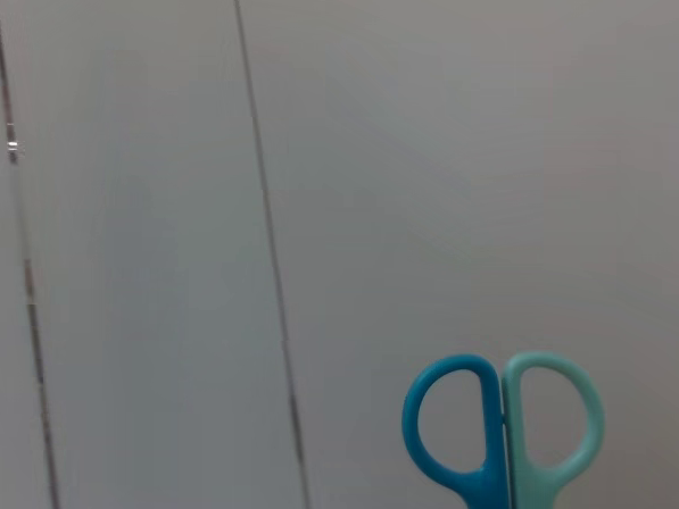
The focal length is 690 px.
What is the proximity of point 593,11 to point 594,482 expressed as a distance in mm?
240

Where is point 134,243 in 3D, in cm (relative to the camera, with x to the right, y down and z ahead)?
(-19.1, -1.0, 64.5)

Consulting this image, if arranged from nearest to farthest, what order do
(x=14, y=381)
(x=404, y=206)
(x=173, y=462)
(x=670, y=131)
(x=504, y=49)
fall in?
(x=670, y=131)
(x=504, y=49)
(x=404, y=206)
(x=173, y=462)
(x=14, y=381)

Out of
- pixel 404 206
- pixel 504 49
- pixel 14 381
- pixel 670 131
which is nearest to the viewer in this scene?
pixel 670 131

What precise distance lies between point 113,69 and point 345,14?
0.290 metres

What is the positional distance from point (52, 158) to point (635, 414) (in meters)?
0.622

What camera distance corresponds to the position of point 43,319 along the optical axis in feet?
2.494

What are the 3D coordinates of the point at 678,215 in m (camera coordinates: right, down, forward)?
(0.160, -0.019, 0.327)

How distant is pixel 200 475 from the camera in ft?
1.962

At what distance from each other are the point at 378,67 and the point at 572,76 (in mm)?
130

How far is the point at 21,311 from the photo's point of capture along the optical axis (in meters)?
0.737

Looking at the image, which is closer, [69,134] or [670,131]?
[670,131]

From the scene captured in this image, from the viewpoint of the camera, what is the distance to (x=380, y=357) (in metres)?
0.454

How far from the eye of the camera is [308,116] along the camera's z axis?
0.485m

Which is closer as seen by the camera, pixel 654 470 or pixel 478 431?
pixel 654 470

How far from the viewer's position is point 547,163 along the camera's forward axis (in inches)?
14.48

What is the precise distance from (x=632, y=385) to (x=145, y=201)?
445 mm

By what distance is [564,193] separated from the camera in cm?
36.3

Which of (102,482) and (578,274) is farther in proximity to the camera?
(102,482)

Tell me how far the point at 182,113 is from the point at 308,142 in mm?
153

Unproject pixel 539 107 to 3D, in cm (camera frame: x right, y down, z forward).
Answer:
(10.7, -7.9, 36.9)

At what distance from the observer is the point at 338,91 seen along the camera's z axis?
46.4 cm

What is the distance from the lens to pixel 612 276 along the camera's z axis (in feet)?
1.143
